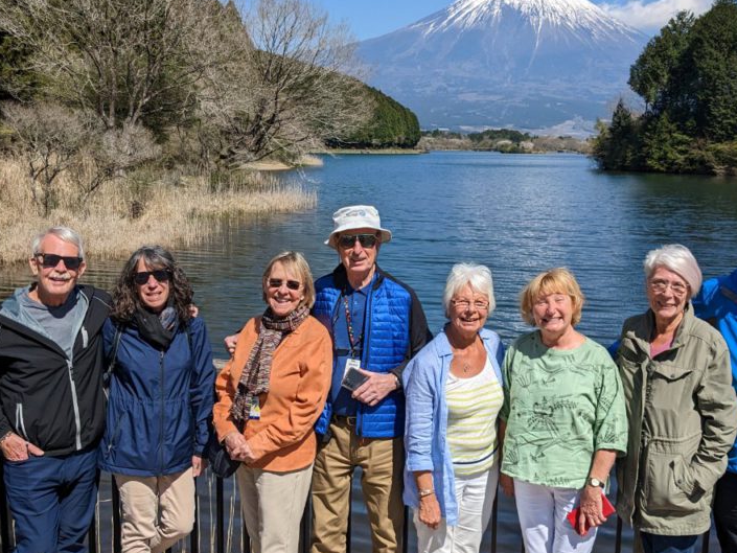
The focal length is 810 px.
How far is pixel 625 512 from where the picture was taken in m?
3.13

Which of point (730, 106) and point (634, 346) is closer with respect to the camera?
point (634, 346)

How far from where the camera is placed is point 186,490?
3.54 metres

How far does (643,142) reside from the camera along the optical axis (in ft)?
245

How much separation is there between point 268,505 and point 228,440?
0.33 meters

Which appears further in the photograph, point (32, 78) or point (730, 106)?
point (730, 106)

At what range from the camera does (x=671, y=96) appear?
76.1 metres

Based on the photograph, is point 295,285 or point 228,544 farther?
point 228,544

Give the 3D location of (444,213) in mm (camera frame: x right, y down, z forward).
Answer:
(3196, -2612, 34006)

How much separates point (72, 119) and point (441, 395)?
855 inches

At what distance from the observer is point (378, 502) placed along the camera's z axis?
3.41 metres

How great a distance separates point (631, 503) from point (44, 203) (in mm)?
19916

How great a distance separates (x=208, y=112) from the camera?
101ft

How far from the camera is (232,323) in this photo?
13889mm

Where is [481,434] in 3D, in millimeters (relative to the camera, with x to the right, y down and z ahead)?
(456, 638, 3254)

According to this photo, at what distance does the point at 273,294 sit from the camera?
3333mm

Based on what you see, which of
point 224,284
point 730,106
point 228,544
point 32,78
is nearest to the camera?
point 228,544

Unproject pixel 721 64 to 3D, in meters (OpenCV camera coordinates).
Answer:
(30.62, -18.37, 70.08)

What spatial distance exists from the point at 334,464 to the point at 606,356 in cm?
122

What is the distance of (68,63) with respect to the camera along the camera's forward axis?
27.2m

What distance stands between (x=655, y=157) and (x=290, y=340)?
243ft

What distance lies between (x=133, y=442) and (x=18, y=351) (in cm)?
58

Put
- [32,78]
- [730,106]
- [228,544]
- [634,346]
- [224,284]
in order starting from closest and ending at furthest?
[634,346], [228,544], [224,284], [32,78], [730,106]
